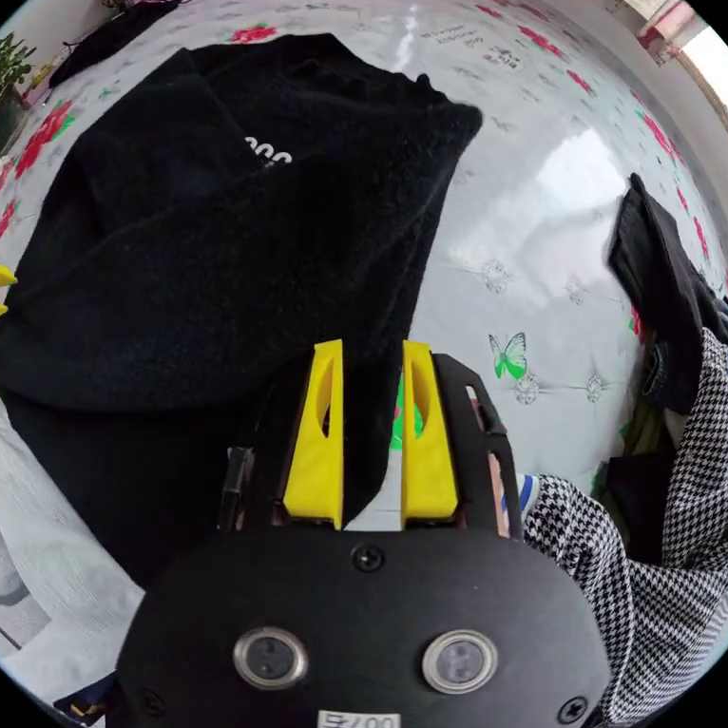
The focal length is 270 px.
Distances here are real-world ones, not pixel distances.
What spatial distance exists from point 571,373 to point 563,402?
0.039 metres

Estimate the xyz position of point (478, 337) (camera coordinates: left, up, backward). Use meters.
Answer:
(-0.120, 0.026, -0.263)

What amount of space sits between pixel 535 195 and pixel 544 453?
33.8cm

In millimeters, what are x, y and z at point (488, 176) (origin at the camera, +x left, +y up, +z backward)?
(-160, 234, -264)

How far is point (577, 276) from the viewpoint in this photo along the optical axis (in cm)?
28.1

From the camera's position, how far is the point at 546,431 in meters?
0.277

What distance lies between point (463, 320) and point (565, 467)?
0.249m

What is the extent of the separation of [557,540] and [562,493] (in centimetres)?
5.6

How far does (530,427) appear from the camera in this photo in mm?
273

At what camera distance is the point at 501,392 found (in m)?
0.267

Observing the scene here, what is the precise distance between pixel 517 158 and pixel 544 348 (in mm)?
269

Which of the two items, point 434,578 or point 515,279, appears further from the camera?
point 515,279

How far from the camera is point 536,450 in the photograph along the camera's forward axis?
27.5 centimetres

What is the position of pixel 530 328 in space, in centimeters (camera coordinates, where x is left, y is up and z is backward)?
(-19.3, 3.9, -27.1)

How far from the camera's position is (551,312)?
0.275m

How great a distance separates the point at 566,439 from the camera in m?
0.282

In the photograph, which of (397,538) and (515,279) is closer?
(397,538)

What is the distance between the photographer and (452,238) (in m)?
0.259

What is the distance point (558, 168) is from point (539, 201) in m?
0.108

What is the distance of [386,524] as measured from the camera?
0.254 m

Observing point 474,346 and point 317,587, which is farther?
point 474,346
